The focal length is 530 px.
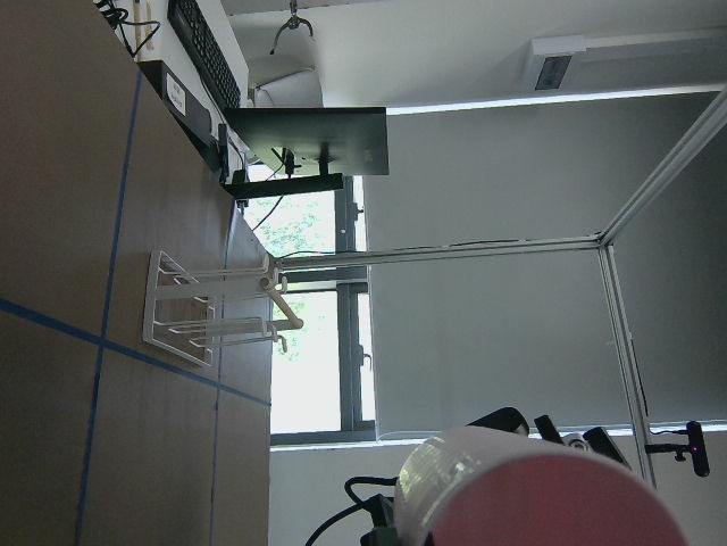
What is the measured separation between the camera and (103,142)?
0.651 m

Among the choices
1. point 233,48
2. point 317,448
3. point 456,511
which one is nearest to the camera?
point 456,511

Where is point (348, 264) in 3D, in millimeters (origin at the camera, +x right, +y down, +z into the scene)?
(-44, -32, 1463)

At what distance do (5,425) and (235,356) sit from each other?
65.3 cm

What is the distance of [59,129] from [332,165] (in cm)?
82.9

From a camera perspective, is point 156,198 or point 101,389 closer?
point 101,389

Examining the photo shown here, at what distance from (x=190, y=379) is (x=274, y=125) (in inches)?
20.75

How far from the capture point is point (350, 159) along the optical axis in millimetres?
1296

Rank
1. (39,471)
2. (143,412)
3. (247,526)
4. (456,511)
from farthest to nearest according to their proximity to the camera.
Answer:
1. (247,526)
2. (143,412)
3. (39,471)
4. (456,511)

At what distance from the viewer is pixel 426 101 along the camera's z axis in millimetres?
2895

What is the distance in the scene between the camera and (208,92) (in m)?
1.337

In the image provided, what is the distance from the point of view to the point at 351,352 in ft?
9.153

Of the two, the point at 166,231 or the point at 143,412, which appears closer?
the point at 143,412

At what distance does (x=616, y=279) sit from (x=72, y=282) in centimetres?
128.1

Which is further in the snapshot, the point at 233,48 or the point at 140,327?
the point at 233,48

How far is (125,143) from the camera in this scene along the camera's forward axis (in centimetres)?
70.2

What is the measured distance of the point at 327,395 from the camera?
2759 millimetres

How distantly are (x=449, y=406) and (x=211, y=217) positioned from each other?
182.8 centimetres

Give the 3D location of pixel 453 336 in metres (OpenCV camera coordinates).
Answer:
(0.446, 0.298, 2.624)

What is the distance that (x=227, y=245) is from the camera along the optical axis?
3.620 ft

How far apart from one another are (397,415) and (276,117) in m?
1.834

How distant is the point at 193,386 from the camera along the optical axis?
882 mm

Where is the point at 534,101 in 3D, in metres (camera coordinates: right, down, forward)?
(0.944, -0.965, 2.925)
